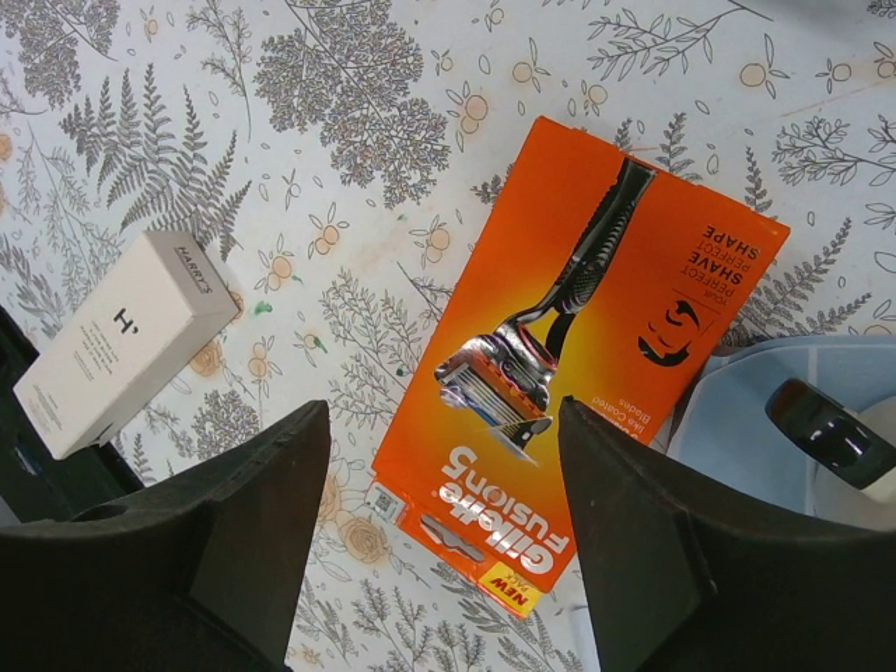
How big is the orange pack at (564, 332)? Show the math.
Real size ≈ 19.8 cm
Opposite edges: (429, 548), (665, 172)
Size in pixels = √((665 - 429)² + (548 - 172)²) = 444 px
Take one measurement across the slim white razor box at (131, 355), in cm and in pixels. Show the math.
Real size ≈ 6.3 cm
Opposite edges: (81, 305), (161, 385)
Size in pixels = √((161 - 81)² + (385 - 305)²) = 113 px
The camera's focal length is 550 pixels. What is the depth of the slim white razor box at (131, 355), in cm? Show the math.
Distance from the camera = focal length · real size / size in pixels = 550 · 6.3 / 113 = 30.7 cm
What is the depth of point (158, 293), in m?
0.289
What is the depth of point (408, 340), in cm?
27.5
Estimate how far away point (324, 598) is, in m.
0.325
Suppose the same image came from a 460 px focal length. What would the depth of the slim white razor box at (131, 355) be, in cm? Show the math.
Distance from the camera = focal length · real size / size in pixels = 460 · 6.3 / 113 = 25.6 cm
